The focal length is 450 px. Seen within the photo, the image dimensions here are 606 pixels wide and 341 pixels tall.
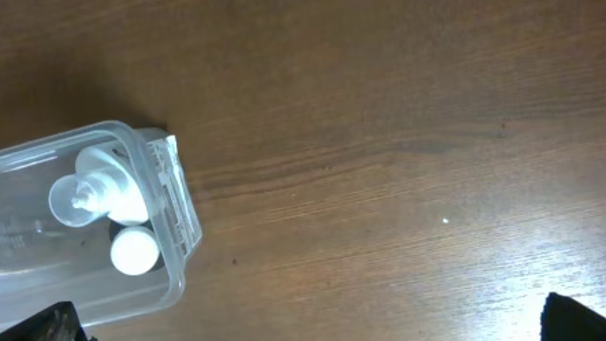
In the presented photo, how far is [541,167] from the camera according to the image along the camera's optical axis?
1.214ft

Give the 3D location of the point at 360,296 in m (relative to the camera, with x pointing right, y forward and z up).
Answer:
(0.051, 0.399, -0.112)

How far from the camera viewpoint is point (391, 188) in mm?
380

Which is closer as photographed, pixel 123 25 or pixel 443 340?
pixel 123 25

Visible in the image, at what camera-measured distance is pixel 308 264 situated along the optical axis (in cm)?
39.6

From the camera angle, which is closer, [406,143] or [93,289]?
[406,143]

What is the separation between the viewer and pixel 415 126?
1.215 ft

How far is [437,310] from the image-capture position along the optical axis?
15.63 inches

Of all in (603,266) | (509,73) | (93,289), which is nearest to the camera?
(509,73)

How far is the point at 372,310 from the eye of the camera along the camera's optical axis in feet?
1.314

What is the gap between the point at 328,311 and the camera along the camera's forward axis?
40.3 cm

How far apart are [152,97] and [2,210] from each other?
0.182m

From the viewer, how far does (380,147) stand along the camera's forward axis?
375 mm

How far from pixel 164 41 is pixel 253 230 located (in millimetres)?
179

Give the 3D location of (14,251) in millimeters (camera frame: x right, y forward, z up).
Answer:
(-272, 411, -76)

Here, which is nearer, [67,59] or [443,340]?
[67,59]

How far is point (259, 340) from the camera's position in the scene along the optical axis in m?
0.412

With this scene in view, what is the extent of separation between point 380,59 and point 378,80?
0.055 ft

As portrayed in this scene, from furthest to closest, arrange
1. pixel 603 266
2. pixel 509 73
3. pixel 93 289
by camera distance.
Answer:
pixel 93 289
pixel 603 266
pixel 509 73

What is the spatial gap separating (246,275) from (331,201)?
103mm

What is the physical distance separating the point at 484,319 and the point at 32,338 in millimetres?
395

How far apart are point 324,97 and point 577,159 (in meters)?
0.214

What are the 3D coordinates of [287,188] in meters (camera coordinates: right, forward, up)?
(-0.013, 0.385, -0.015)
